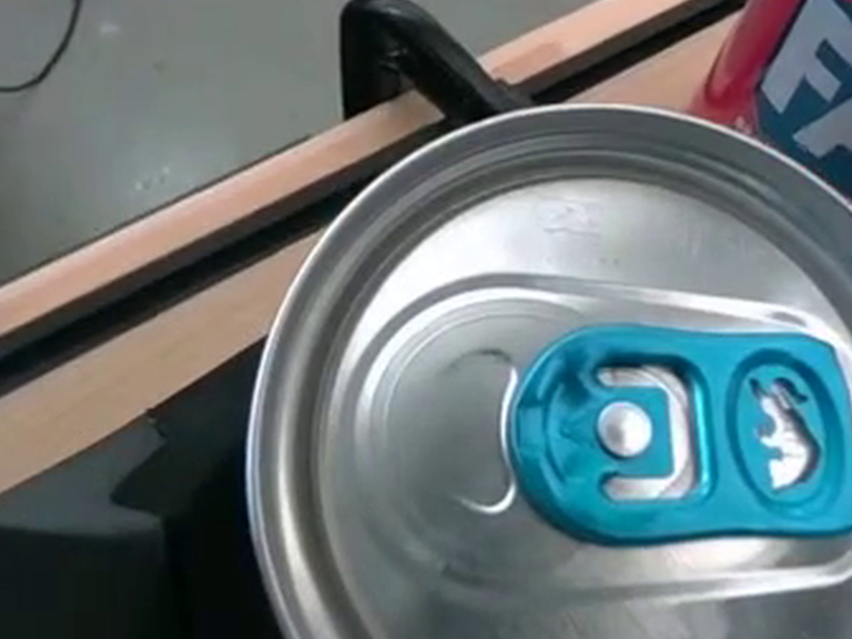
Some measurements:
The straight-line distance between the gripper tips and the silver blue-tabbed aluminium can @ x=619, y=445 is 4.6 cm.
